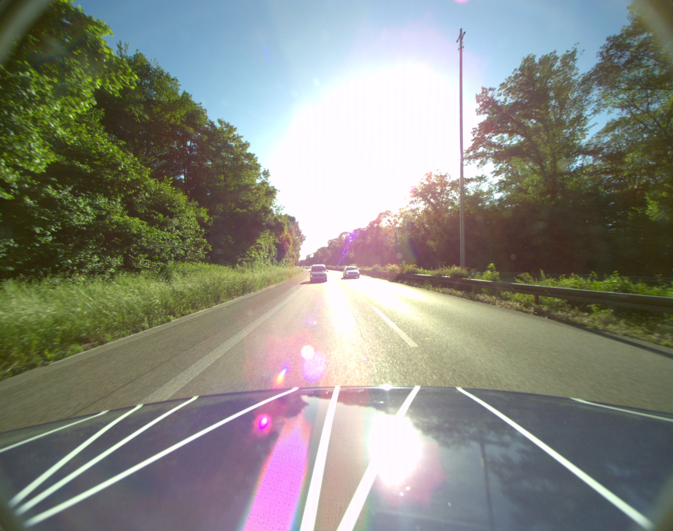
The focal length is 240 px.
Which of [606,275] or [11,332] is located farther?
[606,275]

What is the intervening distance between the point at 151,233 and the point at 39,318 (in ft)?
22.3

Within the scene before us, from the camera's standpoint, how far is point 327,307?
9439 millimetres

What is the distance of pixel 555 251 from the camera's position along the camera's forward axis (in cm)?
2526

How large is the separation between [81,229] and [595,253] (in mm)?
35300

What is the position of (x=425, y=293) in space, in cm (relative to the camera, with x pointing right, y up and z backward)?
(494, -144, -1337)

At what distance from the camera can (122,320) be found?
19.9ft

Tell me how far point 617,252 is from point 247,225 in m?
33.3

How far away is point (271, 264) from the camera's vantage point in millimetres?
38860

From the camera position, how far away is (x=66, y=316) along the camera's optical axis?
5116 millimetres

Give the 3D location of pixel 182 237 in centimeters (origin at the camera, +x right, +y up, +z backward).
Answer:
(-929, 181, -1415)

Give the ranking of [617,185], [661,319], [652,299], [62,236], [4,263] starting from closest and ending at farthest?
[661,319] < [652,299] < [4,263] < [62,236] < [617,185]

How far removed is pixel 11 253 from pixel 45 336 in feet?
14.1

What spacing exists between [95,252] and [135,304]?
14.1ft

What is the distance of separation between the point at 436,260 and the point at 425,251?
4.71 metres

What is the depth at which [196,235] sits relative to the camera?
1573 centimetres

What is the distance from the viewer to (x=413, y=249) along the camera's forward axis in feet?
198

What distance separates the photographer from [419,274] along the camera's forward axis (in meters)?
18.0

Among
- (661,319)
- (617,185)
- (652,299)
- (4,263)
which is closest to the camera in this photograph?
(661,319)

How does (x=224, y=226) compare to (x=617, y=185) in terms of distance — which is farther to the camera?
(x=617, y=185)

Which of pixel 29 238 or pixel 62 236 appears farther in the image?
pixel 62 236

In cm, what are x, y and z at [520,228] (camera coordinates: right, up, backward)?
(2164, 468, -2792)

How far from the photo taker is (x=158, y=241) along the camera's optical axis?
11749 millimetres
